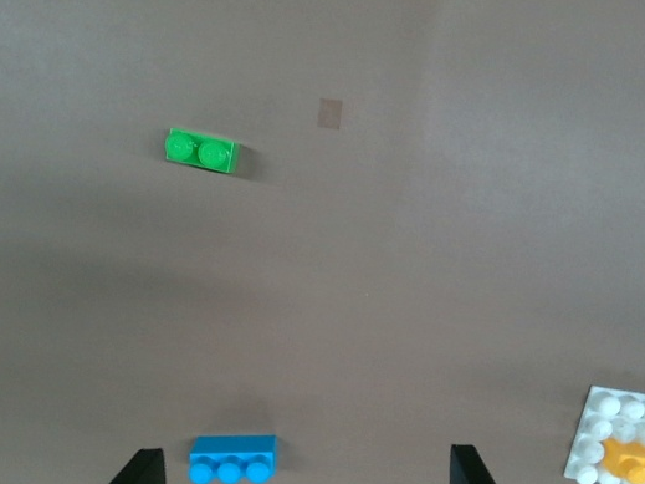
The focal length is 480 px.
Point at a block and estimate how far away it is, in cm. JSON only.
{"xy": [228, 459], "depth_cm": 54.4}
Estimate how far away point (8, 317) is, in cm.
53.6
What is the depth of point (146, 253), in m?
0.53
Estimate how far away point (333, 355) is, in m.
0.56
